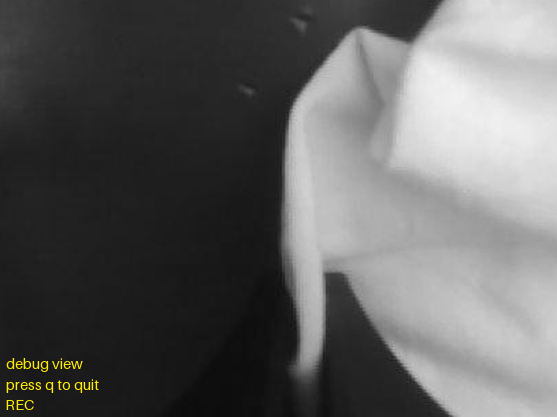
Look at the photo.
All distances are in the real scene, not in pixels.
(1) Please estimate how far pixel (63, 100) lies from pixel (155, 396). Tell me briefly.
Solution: Approximately 59 mm.
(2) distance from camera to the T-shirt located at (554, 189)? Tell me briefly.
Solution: It's roughly 107 mm from the lens.
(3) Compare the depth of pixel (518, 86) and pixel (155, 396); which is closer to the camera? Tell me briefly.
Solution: Pixel (518, 86) is the nearer one.
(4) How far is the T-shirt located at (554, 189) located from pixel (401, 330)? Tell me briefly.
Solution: It comes to 35 mm.
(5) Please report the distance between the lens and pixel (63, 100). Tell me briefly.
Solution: Pixel (63, 100) sits about 100 mm away.
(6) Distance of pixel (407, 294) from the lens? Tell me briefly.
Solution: Depth: 118 mm.
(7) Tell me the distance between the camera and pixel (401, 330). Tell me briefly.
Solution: The camera is 120 mm from pixel (401, 330).
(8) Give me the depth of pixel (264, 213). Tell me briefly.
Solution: That's 112 mm.
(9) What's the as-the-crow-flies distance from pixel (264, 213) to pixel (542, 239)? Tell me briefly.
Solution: My estimate is 46 mm.
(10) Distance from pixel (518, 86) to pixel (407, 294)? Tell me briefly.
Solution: I'd say 40 mm.
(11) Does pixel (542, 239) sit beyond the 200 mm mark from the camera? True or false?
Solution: false
